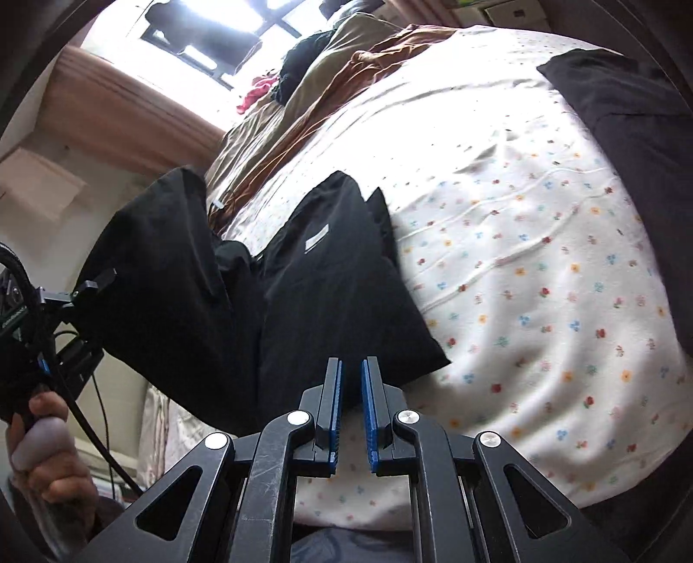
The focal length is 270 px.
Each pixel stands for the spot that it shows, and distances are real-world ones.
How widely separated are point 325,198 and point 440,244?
7.26 inches

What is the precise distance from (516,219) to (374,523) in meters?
0.269

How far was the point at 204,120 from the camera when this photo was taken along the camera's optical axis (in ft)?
3.635

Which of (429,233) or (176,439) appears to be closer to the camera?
(429,233)

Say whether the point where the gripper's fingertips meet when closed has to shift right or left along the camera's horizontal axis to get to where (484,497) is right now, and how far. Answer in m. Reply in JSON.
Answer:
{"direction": "right", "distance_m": 0.034}

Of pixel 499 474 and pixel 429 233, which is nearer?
pixel 499 474

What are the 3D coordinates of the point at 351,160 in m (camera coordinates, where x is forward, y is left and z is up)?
(0.431, -0.001, 0.250)

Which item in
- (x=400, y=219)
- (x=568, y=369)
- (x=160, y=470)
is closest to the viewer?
(x=568, y=369)

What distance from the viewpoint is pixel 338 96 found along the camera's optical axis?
2.067 feet

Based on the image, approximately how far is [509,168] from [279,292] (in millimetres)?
279

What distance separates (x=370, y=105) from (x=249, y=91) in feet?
4.277

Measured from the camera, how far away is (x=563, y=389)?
119mm

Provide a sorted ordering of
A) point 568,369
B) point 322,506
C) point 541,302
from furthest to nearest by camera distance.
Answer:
1. point 322,506
2. point 541,302
3. point 568,369

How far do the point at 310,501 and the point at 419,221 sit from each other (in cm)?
29.5

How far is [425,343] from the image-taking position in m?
0.168

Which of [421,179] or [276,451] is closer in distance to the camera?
[276,451]

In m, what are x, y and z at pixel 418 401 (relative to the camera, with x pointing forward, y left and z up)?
(0.182, -0.050, -0.074)

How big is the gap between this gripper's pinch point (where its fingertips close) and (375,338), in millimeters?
63

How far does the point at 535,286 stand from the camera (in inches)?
6.10

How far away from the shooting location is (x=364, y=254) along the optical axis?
0.231 meters

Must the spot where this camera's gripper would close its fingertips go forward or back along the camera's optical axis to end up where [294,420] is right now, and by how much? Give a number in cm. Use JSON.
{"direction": "back", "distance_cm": 5.3}

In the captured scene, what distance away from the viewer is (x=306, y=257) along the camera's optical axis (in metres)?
0.301

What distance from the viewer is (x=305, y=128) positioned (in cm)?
69.7

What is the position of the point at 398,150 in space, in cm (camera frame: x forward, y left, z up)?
(34.2, -6.9, 21.9)

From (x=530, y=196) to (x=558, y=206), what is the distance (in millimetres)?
29

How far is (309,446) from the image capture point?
2.82 inches

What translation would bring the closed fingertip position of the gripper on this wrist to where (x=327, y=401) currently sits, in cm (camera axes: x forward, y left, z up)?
(-4.0, 0.9, 0.1)
